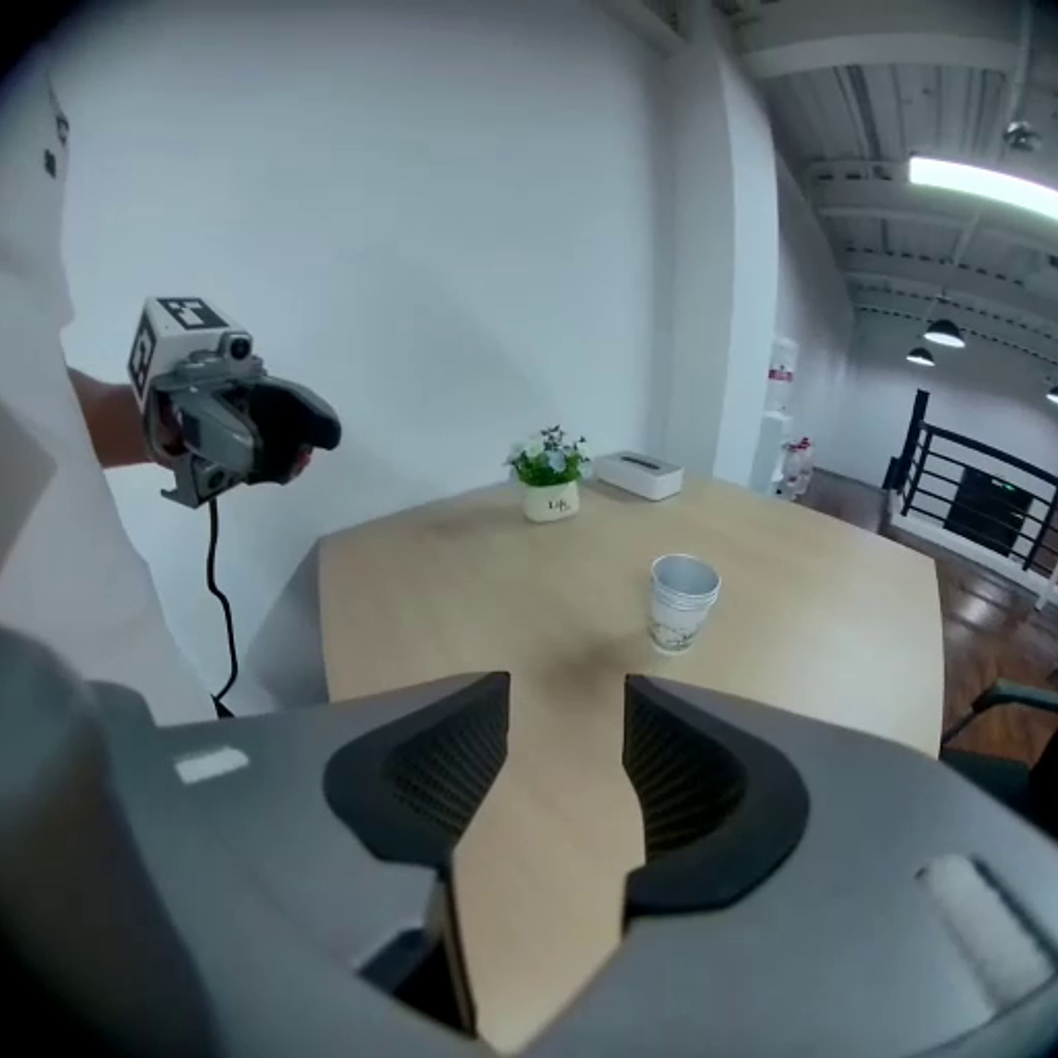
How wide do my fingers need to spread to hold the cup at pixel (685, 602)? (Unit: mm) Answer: Around 67 millimetres across.
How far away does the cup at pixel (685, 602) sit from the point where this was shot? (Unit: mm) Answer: The depth is 311 millimetres.
